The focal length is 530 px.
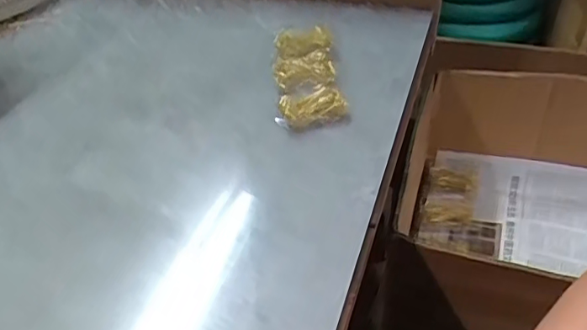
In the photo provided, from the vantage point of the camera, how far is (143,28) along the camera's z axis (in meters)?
0.782

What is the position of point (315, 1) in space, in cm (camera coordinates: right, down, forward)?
(3.3, -24.0, 77.8)

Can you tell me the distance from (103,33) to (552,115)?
0.714 metres

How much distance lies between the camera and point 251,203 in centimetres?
47.3

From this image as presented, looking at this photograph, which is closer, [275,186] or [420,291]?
[275,186]

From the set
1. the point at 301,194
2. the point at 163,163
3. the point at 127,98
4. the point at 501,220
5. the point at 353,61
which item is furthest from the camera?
the point at 501,220

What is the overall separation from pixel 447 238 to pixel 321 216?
0.383 m

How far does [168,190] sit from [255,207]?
0.329ft

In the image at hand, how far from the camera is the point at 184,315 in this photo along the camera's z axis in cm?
39.9

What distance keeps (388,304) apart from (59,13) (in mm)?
674

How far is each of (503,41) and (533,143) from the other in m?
0.393

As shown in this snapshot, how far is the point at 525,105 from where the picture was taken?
842 mm

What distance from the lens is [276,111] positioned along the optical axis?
573 mm

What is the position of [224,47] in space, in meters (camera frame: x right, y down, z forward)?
(-0.092, -0.157, 0.709)

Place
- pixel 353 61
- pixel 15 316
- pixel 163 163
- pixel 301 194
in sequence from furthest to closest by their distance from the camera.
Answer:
pixel 353 61, pixel 163 163, pixel 301 194, pixel 15 316

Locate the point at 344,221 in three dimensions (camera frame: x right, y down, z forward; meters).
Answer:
(0.045, 0.050, 0.470)

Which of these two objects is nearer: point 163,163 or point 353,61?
point 163,163

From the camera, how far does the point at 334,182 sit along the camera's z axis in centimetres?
50.7

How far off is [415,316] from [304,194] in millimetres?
244

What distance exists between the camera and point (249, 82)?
0.637 m

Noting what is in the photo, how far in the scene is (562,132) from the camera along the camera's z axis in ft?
2.990

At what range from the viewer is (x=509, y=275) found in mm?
514

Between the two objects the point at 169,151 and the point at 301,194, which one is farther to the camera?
the point at 169,151
